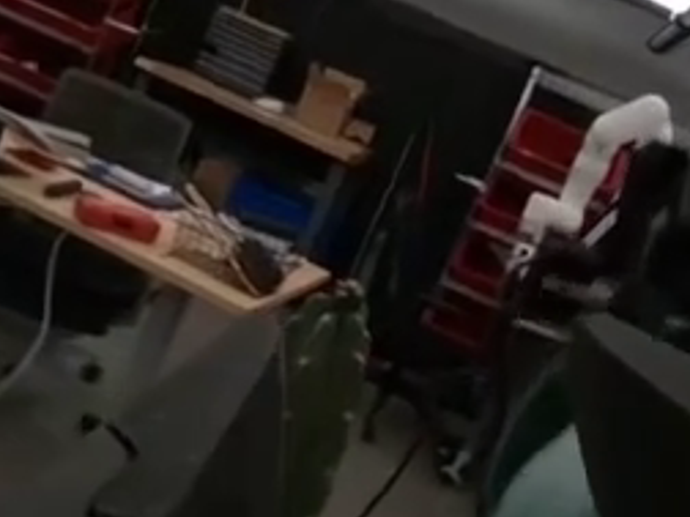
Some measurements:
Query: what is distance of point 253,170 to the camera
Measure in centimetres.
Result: 499.4 centimetres from the camera.
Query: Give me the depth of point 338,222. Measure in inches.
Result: About 199.5 inches.
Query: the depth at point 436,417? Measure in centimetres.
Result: It's roughly 444.0 centimetres from the lens.
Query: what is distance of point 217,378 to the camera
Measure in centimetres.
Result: Roughly 8.6 centimetres.
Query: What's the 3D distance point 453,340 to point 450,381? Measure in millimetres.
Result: About 288 millimetres apart.
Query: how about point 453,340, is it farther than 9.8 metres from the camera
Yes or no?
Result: no
